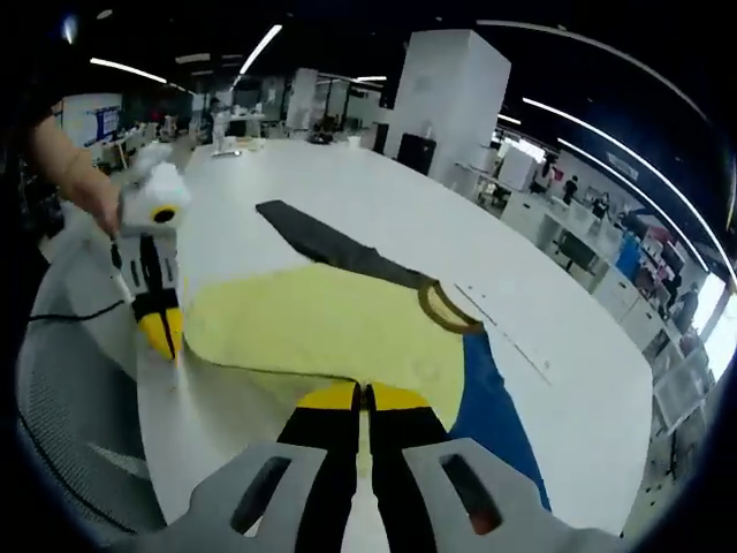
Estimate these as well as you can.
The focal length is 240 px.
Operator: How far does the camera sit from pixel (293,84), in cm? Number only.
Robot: 428.4
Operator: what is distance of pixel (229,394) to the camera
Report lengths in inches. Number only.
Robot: 8.8
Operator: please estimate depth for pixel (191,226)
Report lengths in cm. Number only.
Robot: 46.4
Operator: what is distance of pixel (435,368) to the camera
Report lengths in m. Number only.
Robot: 0.306
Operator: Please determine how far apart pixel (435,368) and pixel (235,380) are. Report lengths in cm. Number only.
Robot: 25.7
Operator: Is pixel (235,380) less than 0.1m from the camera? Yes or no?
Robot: no
